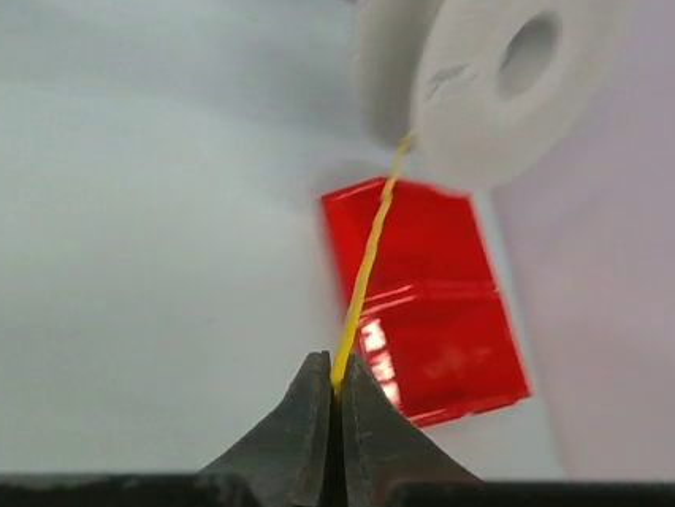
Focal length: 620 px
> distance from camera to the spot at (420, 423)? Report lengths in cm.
55.2
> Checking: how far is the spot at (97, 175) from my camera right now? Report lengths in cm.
51.6
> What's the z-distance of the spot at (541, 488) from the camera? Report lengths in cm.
3.3
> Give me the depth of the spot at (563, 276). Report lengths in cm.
79.6
